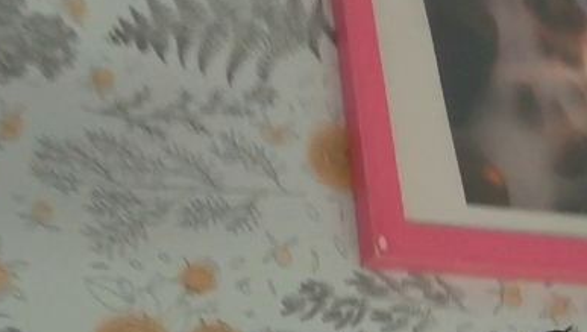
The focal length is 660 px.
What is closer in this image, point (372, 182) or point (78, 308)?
point (78, 308)

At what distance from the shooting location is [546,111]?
0.459 meters

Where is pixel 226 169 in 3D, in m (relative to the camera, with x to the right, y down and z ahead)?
(-0.040, 0.002, 0.378)

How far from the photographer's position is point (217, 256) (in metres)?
0.351

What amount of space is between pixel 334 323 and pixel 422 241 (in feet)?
0.219

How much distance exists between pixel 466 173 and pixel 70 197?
0.234m

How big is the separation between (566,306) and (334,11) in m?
0.230

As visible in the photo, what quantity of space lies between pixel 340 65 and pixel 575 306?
0.196 m

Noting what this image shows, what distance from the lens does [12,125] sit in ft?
1.147

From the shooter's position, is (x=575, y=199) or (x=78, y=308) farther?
(x=575, y=199)

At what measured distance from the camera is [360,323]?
14.12 inches

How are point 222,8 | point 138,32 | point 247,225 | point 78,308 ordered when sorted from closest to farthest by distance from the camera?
point 78,308 < point 247,225 < point 138,32 < point 222,8

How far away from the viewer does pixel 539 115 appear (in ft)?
1.493

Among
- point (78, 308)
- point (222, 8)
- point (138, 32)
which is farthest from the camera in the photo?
point (222, 8)

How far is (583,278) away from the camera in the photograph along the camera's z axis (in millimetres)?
406

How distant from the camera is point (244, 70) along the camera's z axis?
41.5 cm

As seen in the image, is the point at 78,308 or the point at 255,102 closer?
the point at 78,308

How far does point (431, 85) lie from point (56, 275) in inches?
10.34

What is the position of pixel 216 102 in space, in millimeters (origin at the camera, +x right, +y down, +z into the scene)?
(-48, -39, 397)

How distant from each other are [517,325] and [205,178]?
0.623 ft

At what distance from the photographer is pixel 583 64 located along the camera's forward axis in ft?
1.618

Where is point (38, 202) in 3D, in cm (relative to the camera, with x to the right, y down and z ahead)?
(-13.5, 2.0, 33.4)

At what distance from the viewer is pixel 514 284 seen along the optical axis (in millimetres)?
399
